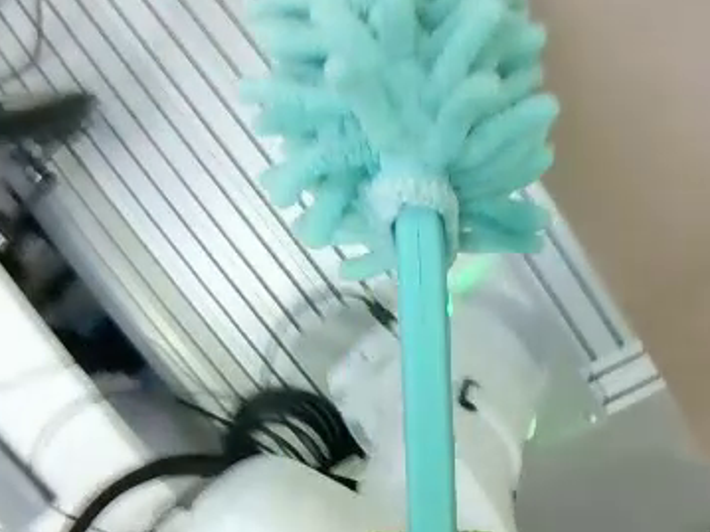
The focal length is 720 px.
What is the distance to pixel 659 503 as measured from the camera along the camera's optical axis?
1448 mm

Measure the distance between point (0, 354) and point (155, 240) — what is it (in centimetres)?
22.0

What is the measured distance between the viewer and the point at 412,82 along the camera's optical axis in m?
0.140

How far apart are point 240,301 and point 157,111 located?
214 millimetres

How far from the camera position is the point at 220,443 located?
2.671 feet

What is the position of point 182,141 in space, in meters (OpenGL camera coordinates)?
(-0.170, 0.126, -0.690)

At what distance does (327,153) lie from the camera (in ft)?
0.482

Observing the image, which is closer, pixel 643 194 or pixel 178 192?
pixel 643 194

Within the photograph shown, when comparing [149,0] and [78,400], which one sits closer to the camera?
[149,0]

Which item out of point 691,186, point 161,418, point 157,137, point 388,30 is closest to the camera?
point 388,30

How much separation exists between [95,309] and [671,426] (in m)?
1.169

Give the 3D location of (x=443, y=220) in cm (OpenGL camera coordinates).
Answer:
(1.7, 0.9, -13.7)

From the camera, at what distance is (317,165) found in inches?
5.83

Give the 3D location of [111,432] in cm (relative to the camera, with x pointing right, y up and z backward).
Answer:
(-26.4, -17.3, -72.5)

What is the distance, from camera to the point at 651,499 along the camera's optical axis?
145.2 centimetres

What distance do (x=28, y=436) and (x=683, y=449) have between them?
128.1 centimetres

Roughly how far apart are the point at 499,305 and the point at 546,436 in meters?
0.147

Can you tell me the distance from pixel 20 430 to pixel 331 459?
0.370m

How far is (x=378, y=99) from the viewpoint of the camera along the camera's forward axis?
0.453 ft

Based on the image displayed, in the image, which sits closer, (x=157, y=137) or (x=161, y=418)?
(x=157, y=137)

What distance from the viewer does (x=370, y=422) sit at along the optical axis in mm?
619

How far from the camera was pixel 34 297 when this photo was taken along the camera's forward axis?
74.6 cm

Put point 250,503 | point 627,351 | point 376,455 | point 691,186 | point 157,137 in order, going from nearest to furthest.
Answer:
1. point 250,503
2. point 691,186
3. point 376,455
4. point 627,351
5. point 157,137
